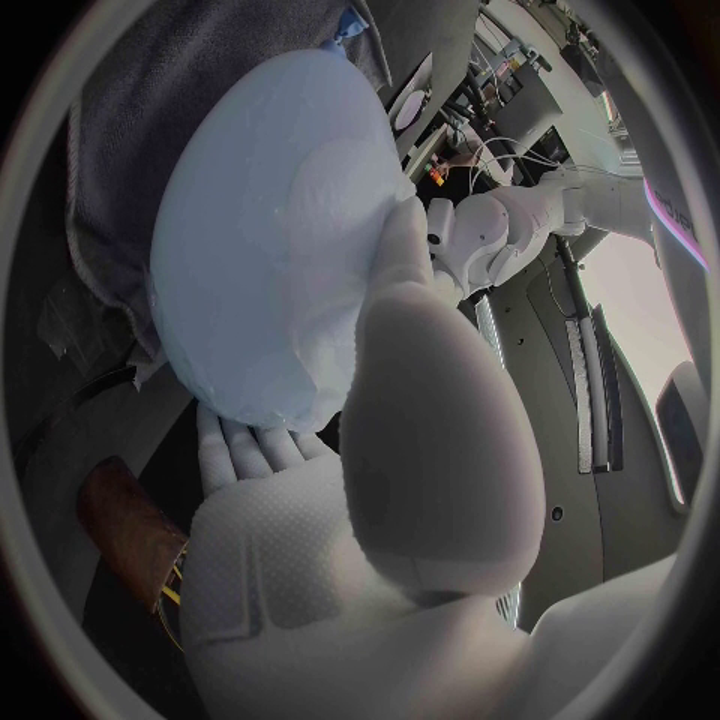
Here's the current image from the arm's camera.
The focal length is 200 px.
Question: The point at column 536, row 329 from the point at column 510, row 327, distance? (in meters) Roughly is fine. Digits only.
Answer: 0.35

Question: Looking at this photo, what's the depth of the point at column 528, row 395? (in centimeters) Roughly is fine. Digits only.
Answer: 135

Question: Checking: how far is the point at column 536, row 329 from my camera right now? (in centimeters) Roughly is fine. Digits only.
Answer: 153

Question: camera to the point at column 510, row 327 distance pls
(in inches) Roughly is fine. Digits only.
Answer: 74

